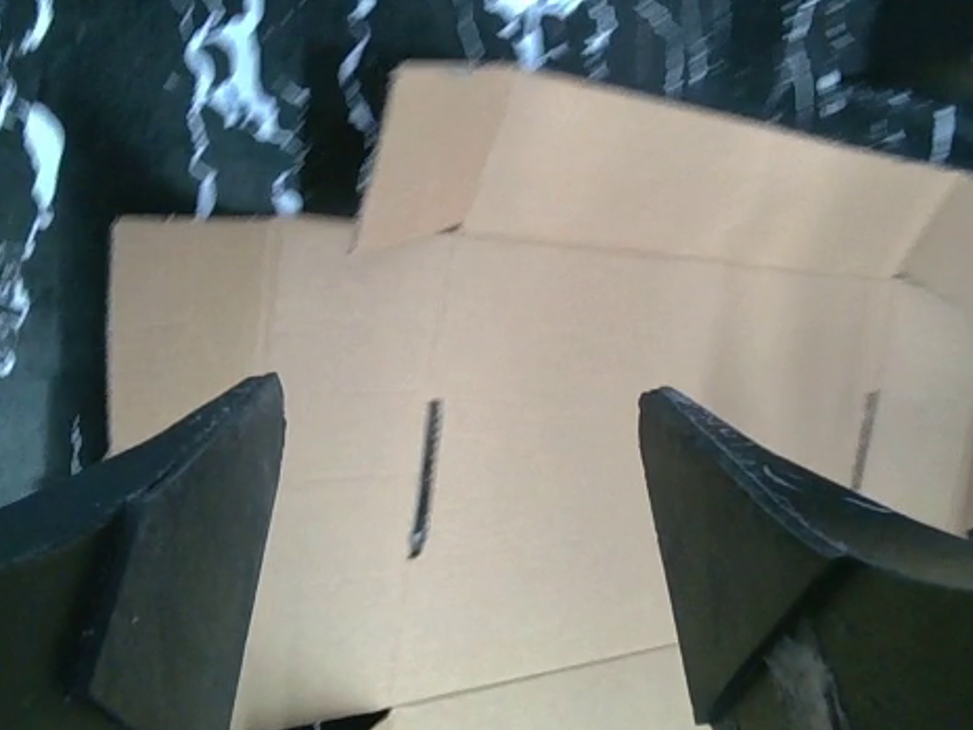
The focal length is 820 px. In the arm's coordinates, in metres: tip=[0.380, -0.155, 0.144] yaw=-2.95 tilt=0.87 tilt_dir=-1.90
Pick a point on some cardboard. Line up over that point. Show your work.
Cardboard: at (568, 245)
Going straight down, the gripper lands at: (268, 306)
Offset right in the picture ≈ 0.114 m
Offset up in the picture ≈ 0.016 m
Picture right, in the arm's axes = (cos(yaw), sin(yaw)) = (cos(-2.95), sin(-2.95)) = (-0.982, -0.190)
Picture up, in the arm's axes = (-sin(yaw), cos(yaw)) = (0.190, -0.982)
Move = offset right × picture right + offset up × picture up = 0.114 × (-0.982, -0.190) + 0.016 × (0.190, -0.982) = (-0.109, -0.037) m
New position = tip + move = (0.380, -0.155) + (-0.109, -0.037) = (0.271, -0.192) m
Length of the move = √((-0.109)² + (-0.037)²) = 0.115 m
Already lined up (within 0.02 m)? 0.115 ≥ 0.02, so no
